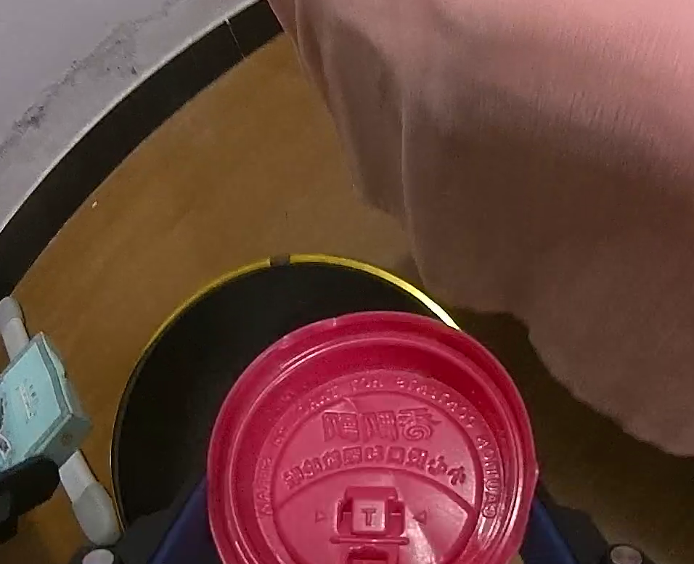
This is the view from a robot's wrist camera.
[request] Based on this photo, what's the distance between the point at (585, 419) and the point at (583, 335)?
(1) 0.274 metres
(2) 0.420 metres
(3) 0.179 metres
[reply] 1
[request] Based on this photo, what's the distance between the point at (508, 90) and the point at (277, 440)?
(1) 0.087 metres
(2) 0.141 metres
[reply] 2
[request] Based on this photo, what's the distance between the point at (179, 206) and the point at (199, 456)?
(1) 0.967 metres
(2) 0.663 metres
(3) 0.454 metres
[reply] 3
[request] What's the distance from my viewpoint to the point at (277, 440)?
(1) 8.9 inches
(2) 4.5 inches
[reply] 2
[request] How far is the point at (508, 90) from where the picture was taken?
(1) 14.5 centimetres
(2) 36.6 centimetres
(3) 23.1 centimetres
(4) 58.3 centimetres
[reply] 1
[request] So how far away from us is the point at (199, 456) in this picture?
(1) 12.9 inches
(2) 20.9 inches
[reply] 1
